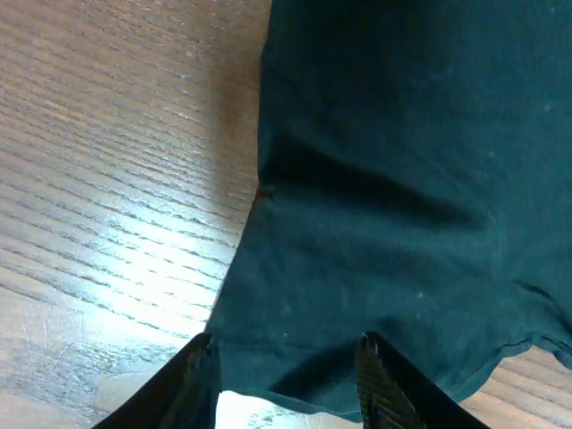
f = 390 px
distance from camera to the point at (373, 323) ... 18 cm
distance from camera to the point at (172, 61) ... 15 cm
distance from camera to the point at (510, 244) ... 18 cm
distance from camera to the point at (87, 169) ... 15 cm
